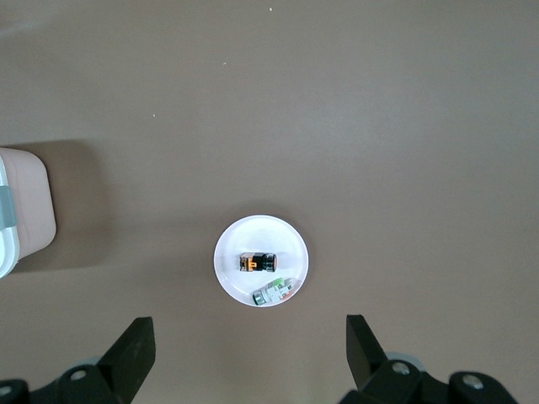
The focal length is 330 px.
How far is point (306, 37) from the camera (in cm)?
59.9
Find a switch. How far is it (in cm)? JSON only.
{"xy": [258, 263], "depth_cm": 61.7}
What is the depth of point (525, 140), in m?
0.606
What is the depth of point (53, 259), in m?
0.666
